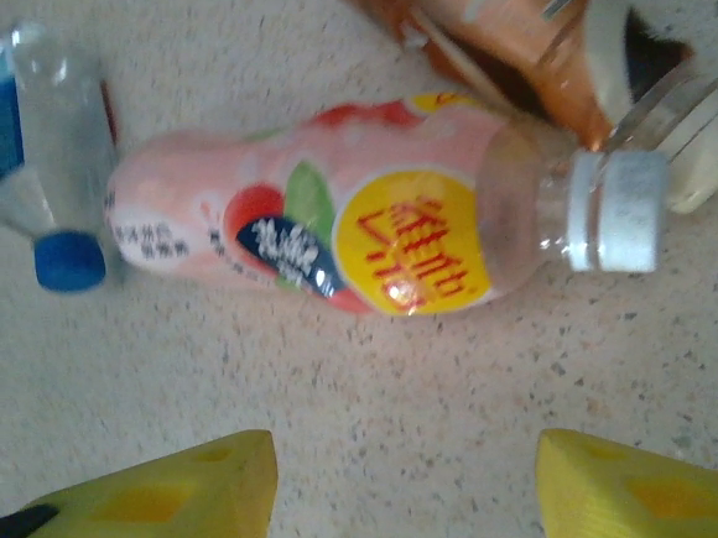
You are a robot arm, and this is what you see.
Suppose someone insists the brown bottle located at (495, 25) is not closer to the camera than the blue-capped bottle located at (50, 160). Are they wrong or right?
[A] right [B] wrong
B
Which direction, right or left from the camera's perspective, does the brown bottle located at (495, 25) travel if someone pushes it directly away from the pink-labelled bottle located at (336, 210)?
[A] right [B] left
A
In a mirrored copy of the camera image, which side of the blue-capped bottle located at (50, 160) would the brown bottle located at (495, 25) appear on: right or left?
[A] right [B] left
B
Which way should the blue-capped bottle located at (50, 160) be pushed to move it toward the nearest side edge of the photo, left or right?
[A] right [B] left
B
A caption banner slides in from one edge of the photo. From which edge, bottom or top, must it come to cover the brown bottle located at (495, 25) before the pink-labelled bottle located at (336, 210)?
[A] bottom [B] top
B
